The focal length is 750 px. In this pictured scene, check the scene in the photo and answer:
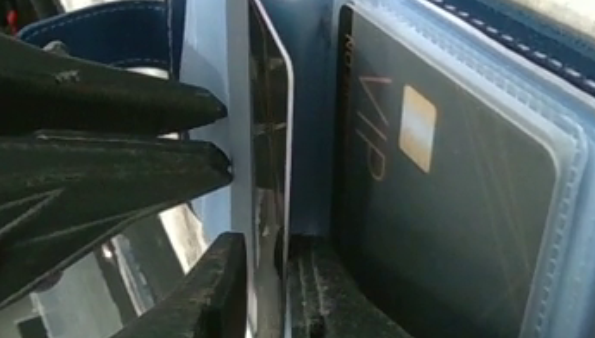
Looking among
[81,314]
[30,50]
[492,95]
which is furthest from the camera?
[81,314]

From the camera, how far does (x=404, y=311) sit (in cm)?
12.4

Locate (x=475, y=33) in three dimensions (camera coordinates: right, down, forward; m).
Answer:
(0.023, -0.018, 0.098)

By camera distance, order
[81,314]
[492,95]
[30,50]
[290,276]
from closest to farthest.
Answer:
[492,95] → [290,276] → [30,50] → [81,314]

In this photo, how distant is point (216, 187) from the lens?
18.1cm

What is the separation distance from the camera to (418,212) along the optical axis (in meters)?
0.114

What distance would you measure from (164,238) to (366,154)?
0.183 meters

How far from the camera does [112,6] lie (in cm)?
20.6

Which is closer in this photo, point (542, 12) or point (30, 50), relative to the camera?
point (542, 12)

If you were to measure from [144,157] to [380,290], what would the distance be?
6.5 centimetres

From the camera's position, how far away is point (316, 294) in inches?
4.20

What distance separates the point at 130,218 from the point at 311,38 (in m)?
0.079

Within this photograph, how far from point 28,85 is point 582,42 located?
0.121 m

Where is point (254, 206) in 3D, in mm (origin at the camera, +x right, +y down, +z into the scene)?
(-9, 8, 163)

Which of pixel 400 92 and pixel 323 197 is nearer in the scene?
pixel 400 92

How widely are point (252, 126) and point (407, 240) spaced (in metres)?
0.048

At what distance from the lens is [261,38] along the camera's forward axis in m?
0.137

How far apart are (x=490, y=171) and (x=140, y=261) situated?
0.848 ft

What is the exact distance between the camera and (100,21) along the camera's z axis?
20.6cm

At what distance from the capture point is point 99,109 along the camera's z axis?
6.90 inches

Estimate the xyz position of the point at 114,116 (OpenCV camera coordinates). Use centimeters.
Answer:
(-4.4, -1.3, 17.8)

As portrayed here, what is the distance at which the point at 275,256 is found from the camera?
149 mm

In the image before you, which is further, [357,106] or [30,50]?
[30,50]
